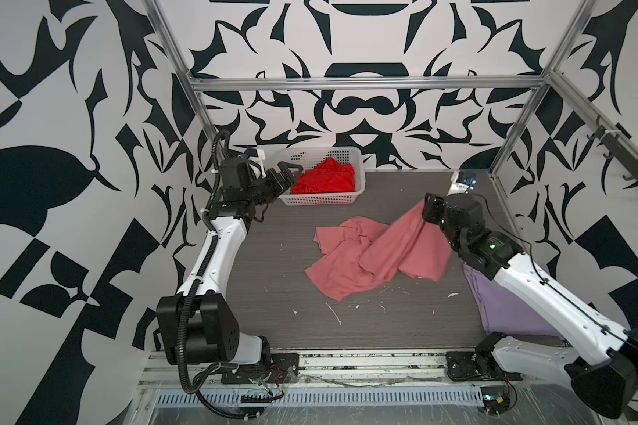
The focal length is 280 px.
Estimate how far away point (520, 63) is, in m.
0.925
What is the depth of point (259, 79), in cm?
95.3
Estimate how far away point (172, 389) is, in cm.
72.4
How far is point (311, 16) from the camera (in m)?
0.813
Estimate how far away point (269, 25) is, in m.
0.829
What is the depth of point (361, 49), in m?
0.890
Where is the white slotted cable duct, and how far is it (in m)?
(420, 394), 0.715 m
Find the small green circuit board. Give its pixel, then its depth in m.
(495, 398), 0.716 m
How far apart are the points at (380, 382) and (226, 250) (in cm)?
54.2
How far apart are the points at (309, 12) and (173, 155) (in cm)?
60.9
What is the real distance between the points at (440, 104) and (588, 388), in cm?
89.3
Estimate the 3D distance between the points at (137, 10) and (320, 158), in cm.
71.9
